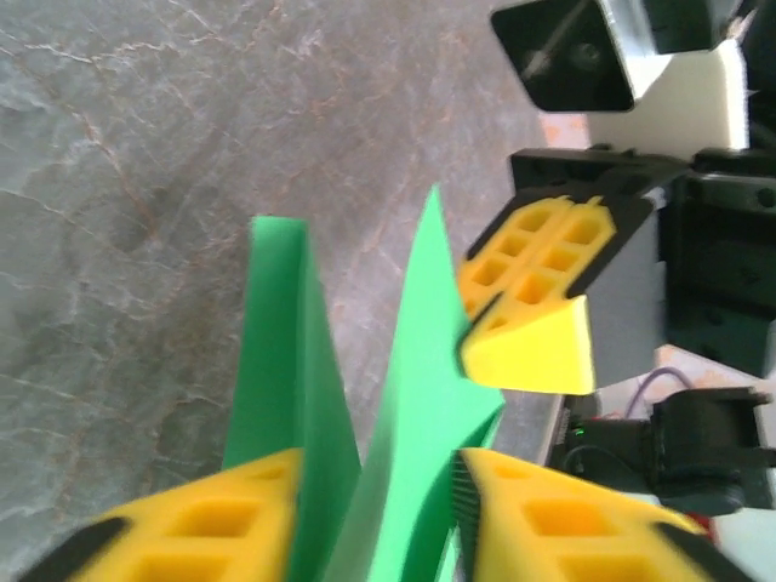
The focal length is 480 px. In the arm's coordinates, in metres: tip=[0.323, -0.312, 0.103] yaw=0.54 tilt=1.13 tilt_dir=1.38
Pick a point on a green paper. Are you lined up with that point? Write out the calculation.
Green paper: at (424, 366)
Where the gripper would land if it went straight down: (152, 456)
Error right in the image ≈ 0.018 m
Error up in the image ≈ 0.022 m
Image right, in the arm's axes = (cos(yaw), sin(yaw)) = (cos(0.54), sin(0.54)) = (0.858, 0.514)
Image up, in the arm's axes = (-sin(yaw), cos(yaw)) = (-0.514, 0.858)
Move = error right * image right + error up * image up = 0.018 * (0.858, 0.514) + 0.022 * (-0.514, 0.858) = (0.004, 0.028) m
Goal = tip + move = (0.323, -0.312) + (0.004, 0.028) = (0.327, -0.284) m
Length of the move = sqrt(0.004^2 + 0.028^2) = 0.028 m
Lined up (within 0.02 m)? 0.028 >= 0.02, so no
